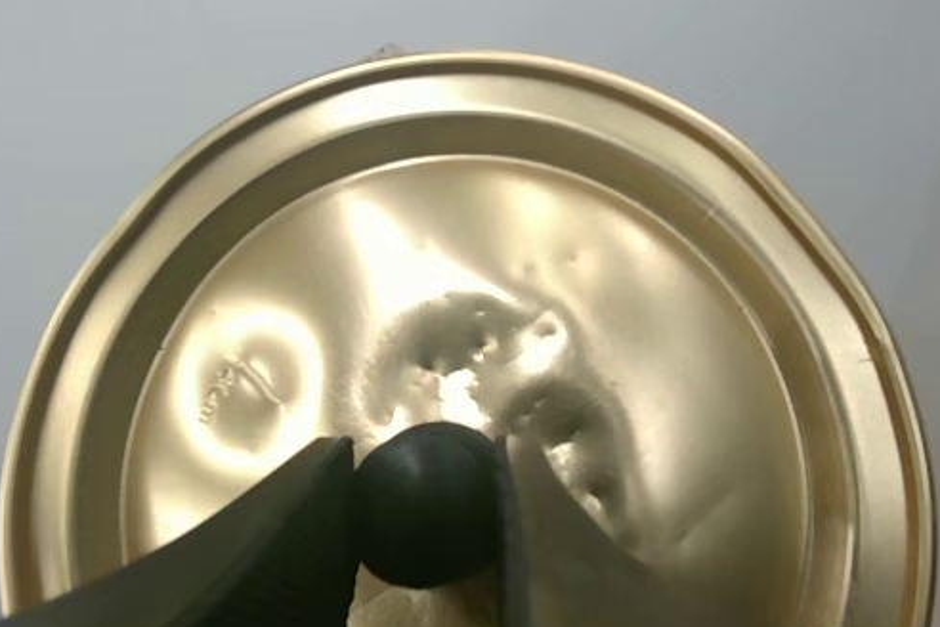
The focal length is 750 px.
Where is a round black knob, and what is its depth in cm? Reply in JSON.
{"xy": [425, 486], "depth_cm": 11.9}
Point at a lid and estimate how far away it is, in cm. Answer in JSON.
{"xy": [493, 241], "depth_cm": 14.6}
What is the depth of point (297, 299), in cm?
14.7
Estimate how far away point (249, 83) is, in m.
0.394
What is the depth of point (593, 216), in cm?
14.6
